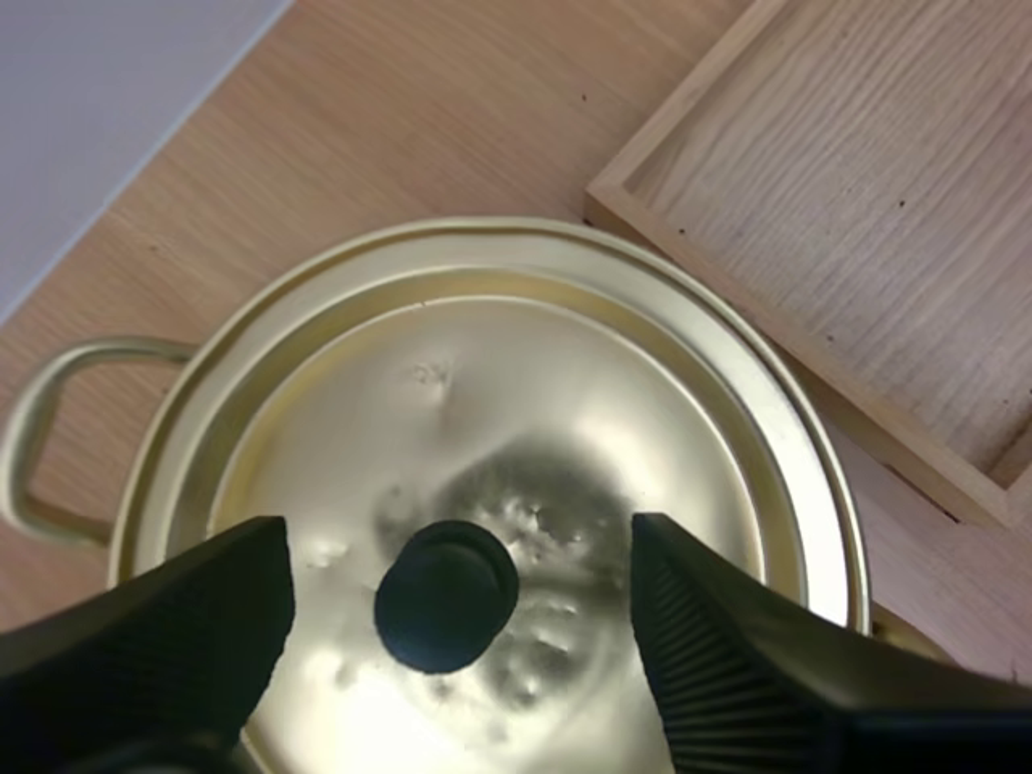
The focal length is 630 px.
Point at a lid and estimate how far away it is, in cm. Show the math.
Position in the image: (521, 378)
Edges: (126, 496), (848, 496)
Span in pixels = 848 - 126 = 722 px
Actual span: about 16.9 cm
Depth = focal length * actual span / span in pixels = 630 * 16.9 / 722 = 14.7 cm
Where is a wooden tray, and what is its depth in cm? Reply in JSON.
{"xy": [832, 173], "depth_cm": 21.2}
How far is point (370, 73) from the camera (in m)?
0.242
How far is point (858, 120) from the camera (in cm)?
21.3
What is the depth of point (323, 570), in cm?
14.7
